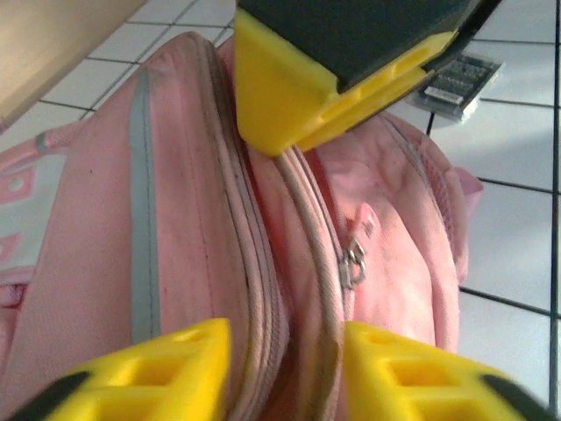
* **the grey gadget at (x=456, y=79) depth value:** 34 cm
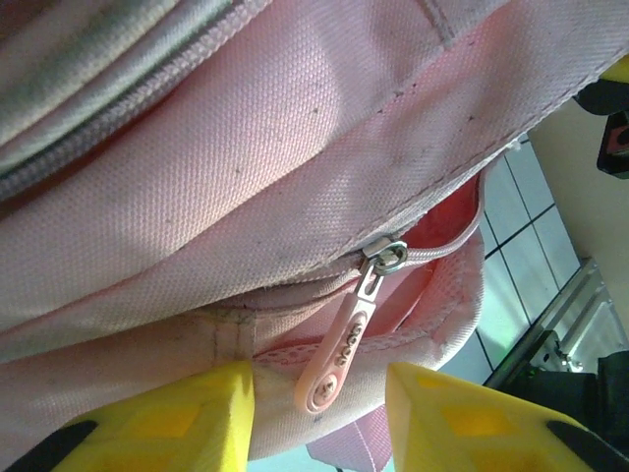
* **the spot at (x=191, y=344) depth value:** 9 cm
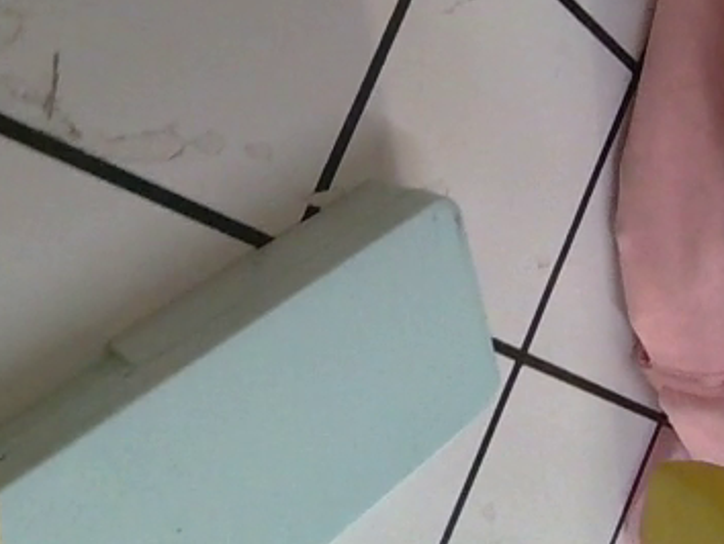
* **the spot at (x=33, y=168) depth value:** 15 cm
